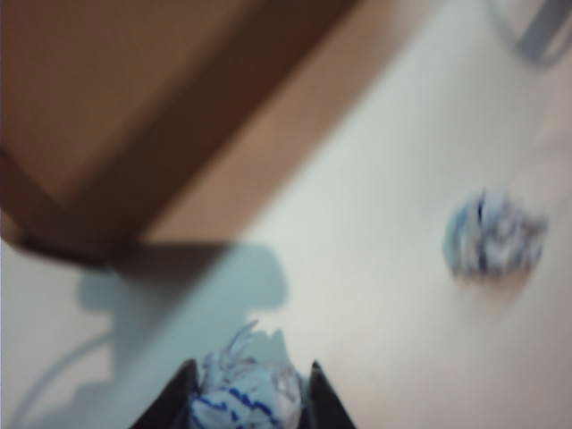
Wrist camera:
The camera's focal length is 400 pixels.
1. What is the depth value of the surface at (x=46, y=153)?
a. 11 cm
b. 55 cm
c. 32 cm
d. 18 cm
d
2. camera to the surface at (x=302, y=273) distance pls
a. 18 cm
b. 12 cm
a
3. How long would a straight line from the surface at (x=394, y=374) to the surface at (x=58, y=349) be?
a. 123 cm
b. 59 cm
c. 14 cm
d. 29 cm
c
4. Depth reading at the surface at (x=511, y=152)?
a. 19 cm
b. 41 cm
a
5. Can you tell how far the surface at (x=394, y=374) is from the camera?
a. 8 cm
b. 17 cm
b
6. Depth reading at the surface at (x=58, y=349)?
a. 8 cm
b. 17 cm
b
7. Has the surface at (x=496, y=147) got more than 31 cm of space between it and the camera?
a. Yes
b. No
b
8. What distance separates the surface at (x=323, y=256) from the camera?
a. 11 cm
b. 18 cm
c. 28 cm
b
